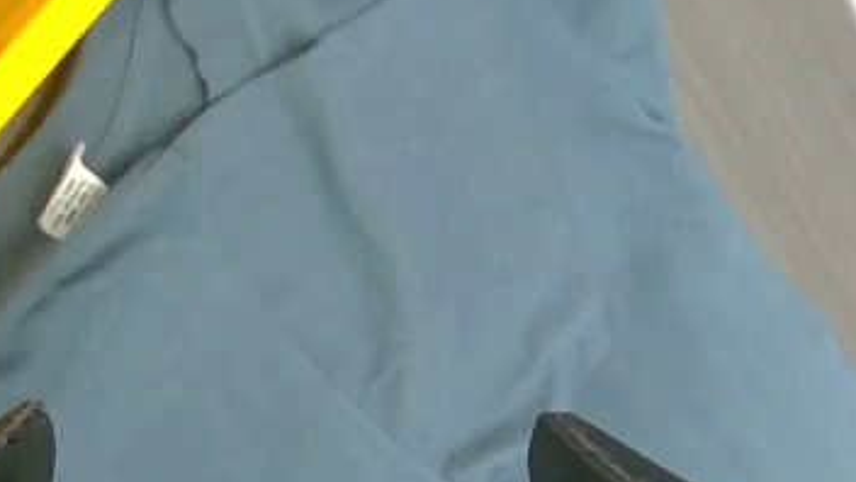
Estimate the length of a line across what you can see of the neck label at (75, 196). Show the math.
Real size ~ 2.6 cm
Opposite edges: (53, 240), (90, 169)
Size in the image = sqrt((90 - 53)**2 + (240 - 169)**2) = 80 px
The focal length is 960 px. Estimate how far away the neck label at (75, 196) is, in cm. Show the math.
Distance = focal length * real size / size in the image = 960 * 2.6 / 80 = 31.2 cm
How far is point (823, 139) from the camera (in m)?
0.613
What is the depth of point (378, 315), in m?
0.386
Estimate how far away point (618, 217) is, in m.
0.482
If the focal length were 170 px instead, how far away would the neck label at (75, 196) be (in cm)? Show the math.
Distance = focal length * real size / size in the image = 170 * 2.6 / 80 = 5.5 cm
